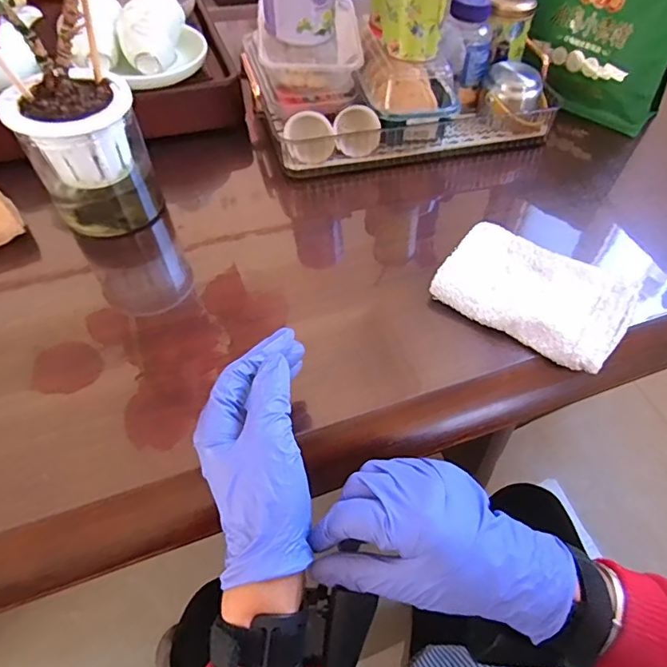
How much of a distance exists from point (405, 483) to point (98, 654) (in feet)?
3.220

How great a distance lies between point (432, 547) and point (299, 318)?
866 mm

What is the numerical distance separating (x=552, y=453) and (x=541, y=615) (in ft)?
3.151

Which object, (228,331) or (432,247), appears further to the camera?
(432,247)

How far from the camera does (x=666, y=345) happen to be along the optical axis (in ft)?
1.539

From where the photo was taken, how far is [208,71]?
2.190 feet

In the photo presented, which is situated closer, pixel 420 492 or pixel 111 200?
pixel 420 492

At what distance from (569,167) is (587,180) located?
19.3 cm

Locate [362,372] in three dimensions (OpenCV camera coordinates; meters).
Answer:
(0.068, 0.089, 1.141)

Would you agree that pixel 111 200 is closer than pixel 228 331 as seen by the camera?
Yes

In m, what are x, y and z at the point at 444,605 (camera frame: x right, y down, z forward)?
(0.066, 0.161, 0.292)

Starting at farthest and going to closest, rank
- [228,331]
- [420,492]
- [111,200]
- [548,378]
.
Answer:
1. [228,331]
2. [111,200]
3. [548,378]
4. [420,492]

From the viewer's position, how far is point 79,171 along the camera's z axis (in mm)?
505

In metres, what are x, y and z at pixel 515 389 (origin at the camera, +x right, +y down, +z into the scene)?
(0.164, 0.050, 0.442)

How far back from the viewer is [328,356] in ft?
3.768

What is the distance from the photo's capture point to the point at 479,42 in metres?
0.615

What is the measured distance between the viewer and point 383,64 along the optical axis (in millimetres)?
587

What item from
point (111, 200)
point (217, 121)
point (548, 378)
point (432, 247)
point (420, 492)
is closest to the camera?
point (420, 492)

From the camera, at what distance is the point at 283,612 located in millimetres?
290

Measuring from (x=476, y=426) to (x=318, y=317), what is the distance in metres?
0.713

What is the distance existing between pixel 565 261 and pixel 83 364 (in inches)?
24.39

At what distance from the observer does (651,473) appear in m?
1.127

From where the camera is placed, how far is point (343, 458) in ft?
1.339
